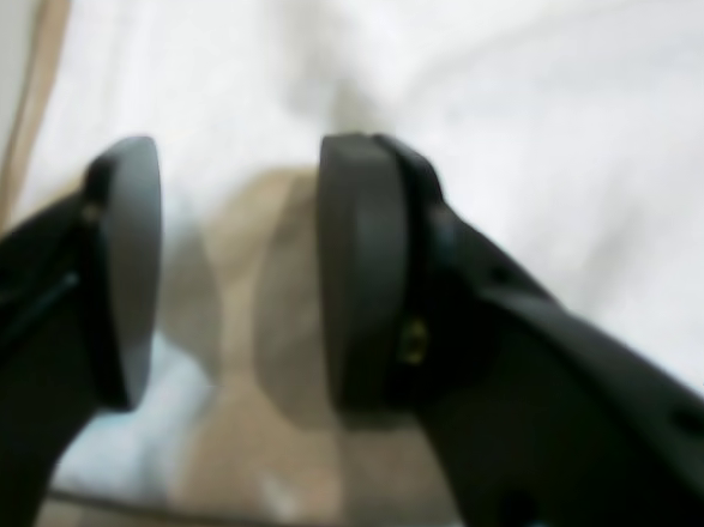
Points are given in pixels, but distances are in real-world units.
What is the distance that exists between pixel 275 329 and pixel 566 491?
7.2 centimetres

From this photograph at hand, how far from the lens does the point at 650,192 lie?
14.6 cm

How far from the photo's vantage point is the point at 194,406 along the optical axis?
12.9 centimetres

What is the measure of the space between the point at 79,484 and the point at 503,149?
0.364 ft

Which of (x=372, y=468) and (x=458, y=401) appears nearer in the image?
(x=458, y=401)

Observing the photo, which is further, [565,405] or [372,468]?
[372,468]

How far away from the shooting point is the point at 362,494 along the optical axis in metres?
0.126

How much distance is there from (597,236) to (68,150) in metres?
0.115

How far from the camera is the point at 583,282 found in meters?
0.141

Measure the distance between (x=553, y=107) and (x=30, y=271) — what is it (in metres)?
0.115

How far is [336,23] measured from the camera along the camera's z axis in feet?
0.473

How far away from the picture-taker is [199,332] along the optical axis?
134mm

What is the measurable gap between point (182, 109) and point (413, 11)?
58 mm

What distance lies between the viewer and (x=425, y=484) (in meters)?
0.127

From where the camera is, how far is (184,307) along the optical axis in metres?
0.135

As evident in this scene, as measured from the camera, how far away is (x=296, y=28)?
0.480 feet

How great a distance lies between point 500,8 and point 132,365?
11.4 cm

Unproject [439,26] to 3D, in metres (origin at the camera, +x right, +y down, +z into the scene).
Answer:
(0.020, -0.054, 0.150)

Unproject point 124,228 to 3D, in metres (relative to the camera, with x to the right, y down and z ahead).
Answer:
(-0.034, -0.005, 0.094)

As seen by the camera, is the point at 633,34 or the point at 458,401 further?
the point at 633,34

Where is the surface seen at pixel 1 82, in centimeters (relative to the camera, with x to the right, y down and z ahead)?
(-8.2, -4.2, 14.0)
